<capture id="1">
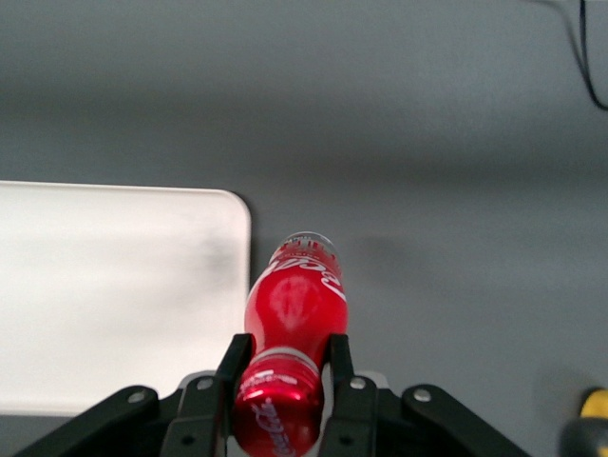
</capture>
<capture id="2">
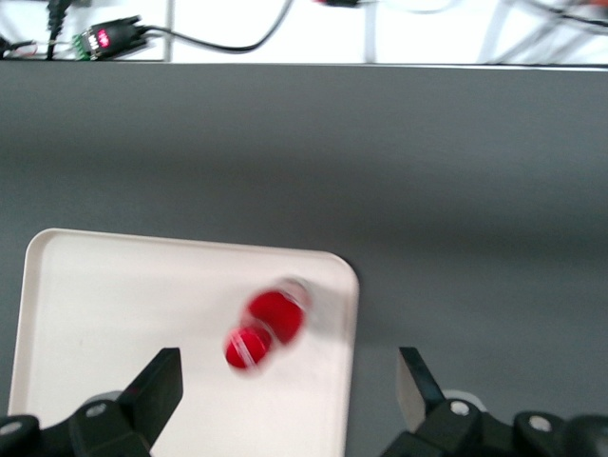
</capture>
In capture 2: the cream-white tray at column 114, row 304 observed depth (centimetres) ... 42
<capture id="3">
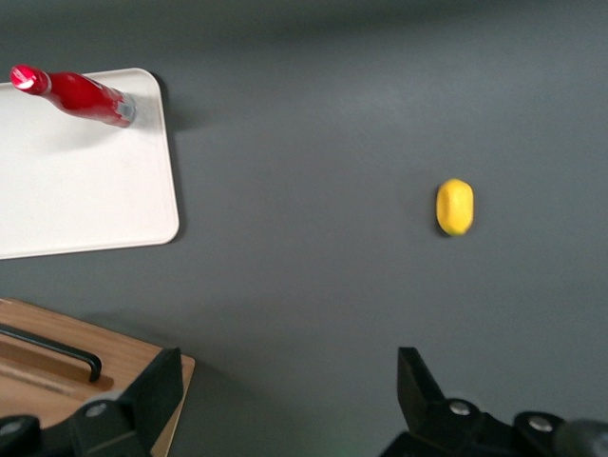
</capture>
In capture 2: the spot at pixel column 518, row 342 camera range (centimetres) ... 39
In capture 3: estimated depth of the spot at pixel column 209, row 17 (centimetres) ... 53
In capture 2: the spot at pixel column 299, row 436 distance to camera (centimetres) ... 40
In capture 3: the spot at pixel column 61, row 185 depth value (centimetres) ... 57
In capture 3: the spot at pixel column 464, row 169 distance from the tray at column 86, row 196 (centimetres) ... 59
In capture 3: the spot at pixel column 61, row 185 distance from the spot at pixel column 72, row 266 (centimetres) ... 13
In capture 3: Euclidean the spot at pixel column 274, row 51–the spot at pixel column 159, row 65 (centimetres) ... 17
